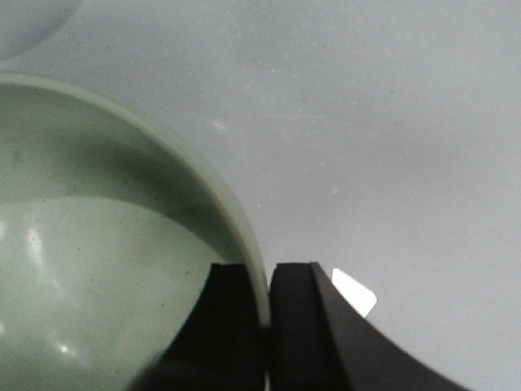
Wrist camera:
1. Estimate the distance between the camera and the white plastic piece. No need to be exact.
17 cm.
